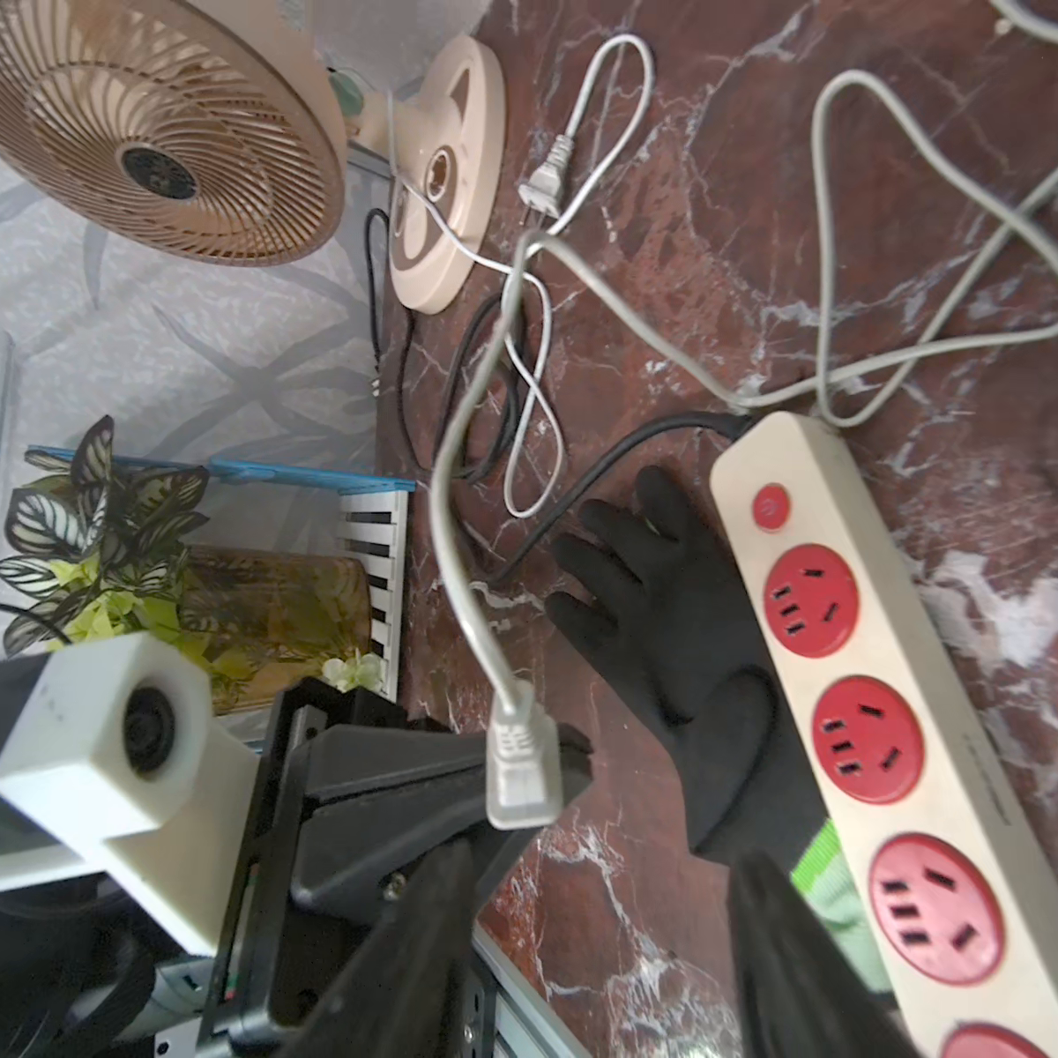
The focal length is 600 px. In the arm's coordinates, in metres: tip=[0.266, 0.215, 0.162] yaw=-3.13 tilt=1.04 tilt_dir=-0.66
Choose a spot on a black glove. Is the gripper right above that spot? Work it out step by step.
Black glove: at (664, 633)
Where the gripper would land: (964, 752)
Offset right in the picture: about -0.131 m
Offset up in the picture: about 0.027 m
Picture right, in the arm's axes = (cos(yaw), sin(yaw)) = (cos(-3.13), sin(-3.13)) = (-1.000, -0.012)
Picture up, in the arm's axes = (-sin(yaw), cos(yaw)) = (0.012, -1.000)
Move = offset right * picture right + offset up * picture up = -0.131 * (-1.000, -0.012) + 0.027 * (0.012, -1.000) = (0.131, -0.025) m
Goal = tip + move = (0.266, 0.215) + (0.131, -0.025) = (0.397, 0.190) m
Length of the move = sqrt(0.131^2 + (-0.025)^2) = 0.133 m
Lined up (within 0.02 m)? 0.133 >= 0.02, so no
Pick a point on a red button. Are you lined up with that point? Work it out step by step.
Red button: at (770, 509)
Where the gripper would land: (964, 752)
Offset right in the picture: about -0.059 m
Offset up in the picture: about 0.073 m
Picture right, in the arm's axes = (cos(yaw), sin(yaw)) = (cos(-3.13), sin(-3.13)) = (-1.000, -0.012)
Picture up, in the arm's axes = (-sin(yaw), cos(yaw)) = (0.012, -1.000)
Move = offset right * picture right + offset up * picture up = -0.059 * (-1.000, -0.012) + 0.073 * (0.012, -1.000) = (0.060, -0.072) m
Goal = tip + move = (0.266, 0.215) + (0.060, -0.072) = (0.326, 0.143) m
Length of the move = sqrt(0.060^2 + (-0.072)^2) = 0.094 m
Lined up (within 0.02 m)? 0.094 >= 0.02, so no
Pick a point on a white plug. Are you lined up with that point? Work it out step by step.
White plug: at (523, 751)
Where the gripper would land: (964, 752)
Offset right in the picture: about -0.050 m
Offset up in the picture: about 0.007 m
Picture right, in the arm's axes = (cos(yaw), sin(yaw)) = (cos(-3.13), sin(-3.13)) = (-1.000, -0.012)
Picture up, in the arm's axes = (-sin(yaw), cos(yaw)) = (0.012, -1.000)
Move = offset right * picture right + offset up * picture up = -0.050 * (-1.000, -0.012) + 0.007 * (0.012, -1.000) = (0.050, -0.006) m
Goal = tip + move = (0.266, 0.215) + (0.050, -0.006) = (0.316, 0.209) m
Length of the move = sqrt(0.050^2 + (-0.006)^2) = 0.050 m
Lined up (within 0.02 m)? 0.050 >= 0.02, so no
